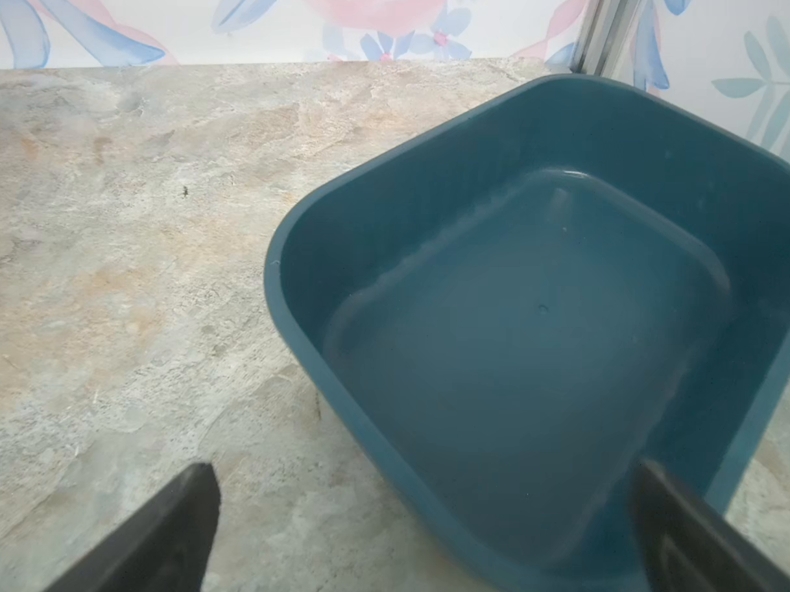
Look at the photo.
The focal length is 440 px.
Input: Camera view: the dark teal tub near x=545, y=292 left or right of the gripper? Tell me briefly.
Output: Right, judging by the image.
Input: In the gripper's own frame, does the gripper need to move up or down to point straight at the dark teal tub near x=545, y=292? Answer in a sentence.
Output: Move down.
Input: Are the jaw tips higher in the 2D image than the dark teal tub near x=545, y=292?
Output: No.
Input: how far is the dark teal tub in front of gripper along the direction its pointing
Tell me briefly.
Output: 13.8 cm from the fingertips.
